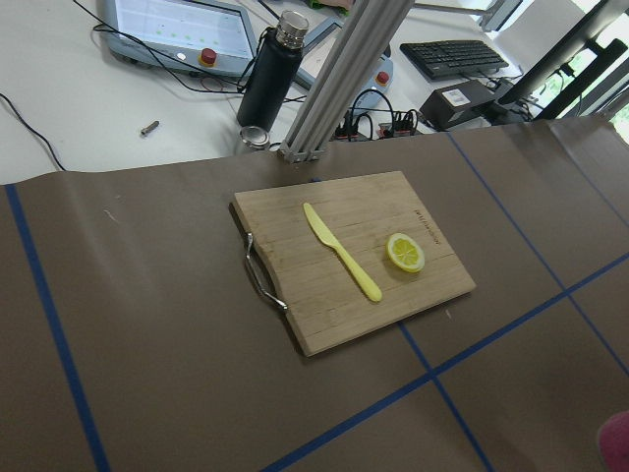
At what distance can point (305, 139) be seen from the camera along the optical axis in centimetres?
68.9

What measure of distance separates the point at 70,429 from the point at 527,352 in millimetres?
601

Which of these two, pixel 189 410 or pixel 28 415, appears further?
pixel 189 410

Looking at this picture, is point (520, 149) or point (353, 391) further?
point (520, 149)

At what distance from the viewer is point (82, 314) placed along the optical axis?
0.48m

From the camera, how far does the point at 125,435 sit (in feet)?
1.42

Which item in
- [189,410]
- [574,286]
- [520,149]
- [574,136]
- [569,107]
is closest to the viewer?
[189,410]

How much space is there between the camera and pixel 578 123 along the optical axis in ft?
3.95

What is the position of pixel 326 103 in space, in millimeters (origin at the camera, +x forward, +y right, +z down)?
(635, 16, -187)

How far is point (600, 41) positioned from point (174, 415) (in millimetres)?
1285

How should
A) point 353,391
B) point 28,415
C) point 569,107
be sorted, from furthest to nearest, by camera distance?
point 569,107 > point 353,391 > point 28,415

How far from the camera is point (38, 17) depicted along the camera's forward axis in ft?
2.70

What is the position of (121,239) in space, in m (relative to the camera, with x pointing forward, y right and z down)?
(0.537, -0.228, 0.001)

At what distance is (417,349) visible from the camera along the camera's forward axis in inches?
24.02

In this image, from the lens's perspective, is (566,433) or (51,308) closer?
(51,308)

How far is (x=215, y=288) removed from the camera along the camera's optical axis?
54.9 centimetres

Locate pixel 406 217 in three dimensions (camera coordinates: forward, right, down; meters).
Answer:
(0.718, 0.143, -0.033)

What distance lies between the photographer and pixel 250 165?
2.214 ft

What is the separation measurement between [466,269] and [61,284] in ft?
1.85

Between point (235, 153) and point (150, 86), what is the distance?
20.9 cm

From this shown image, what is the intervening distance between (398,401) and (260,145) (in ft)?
1.49

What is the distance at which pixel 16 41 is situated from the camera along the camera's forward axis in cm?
77.4

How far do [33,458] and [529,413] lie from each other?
1.915 ft
